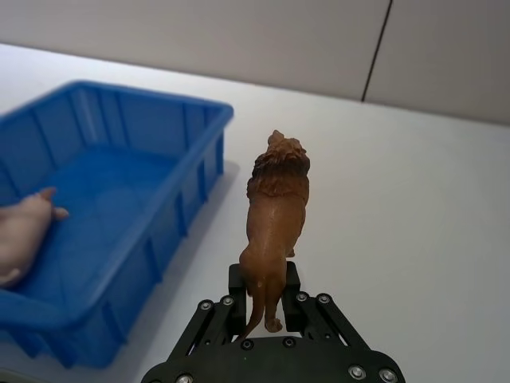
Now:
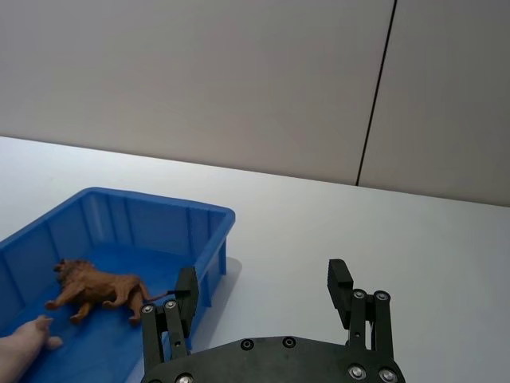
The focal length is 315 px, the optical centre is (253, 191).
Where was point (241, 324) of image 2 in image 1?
[237, 218]
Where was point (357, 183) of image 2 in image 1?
[363, 99]
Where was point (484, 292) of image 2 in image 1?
[482, 200]
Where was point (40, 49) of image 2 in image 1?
out of view
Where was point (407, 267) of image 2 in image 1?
[407, 176]
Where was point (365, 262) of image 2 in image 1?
[365, 169]
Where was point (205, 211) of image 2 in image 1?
[201, 106]
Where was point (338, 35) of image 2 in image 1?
out of view
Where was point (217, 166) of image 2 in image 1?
[216, 79]
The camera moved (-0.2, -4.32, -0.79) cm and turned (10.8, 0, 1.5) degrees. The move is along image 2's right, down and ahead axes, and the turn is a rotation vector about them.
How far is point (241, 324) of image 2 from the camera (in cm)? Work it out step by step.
Match in image 1: (237, 218)
Lens distortion: small
Corrected for the turn = (237, 218) rotated by (-10.8, 0, -1.5) degrees = (238, 280)
Parallax in y = 280 - 324 = -44 px
Pixels from centre = 280 - 191 = 89 px
Depth = (focal length * move down - pixels from centre * move ahead) / parallax = (315 * (-4.32) - 89 * (-0.79)) / (-44) = (-1360.8 - (-70.31)) / (-44) = -1290.49 / (-44) = 29.3 cm
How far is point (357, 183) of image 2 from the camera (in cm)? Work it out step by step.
Match in image 1: (363, 99)
Lens distortion: small
Corrected for the turn = (363, 99) rotated by (-10.8, 0, -1.5) degrees = (357, 158)
Parallax in y = 158 - 183 = -25 px
Pixels from centre = 158 - 191 = -33 px
Depth = (focal length * move down - pixels from centre * move ahead) / parallax = (315 * (-4.32) - (-33) * (-0.79)) / (-25) = (-1360.8 - 26.07) / (-25) = -1386.87 / (-25) = 55.5 cm
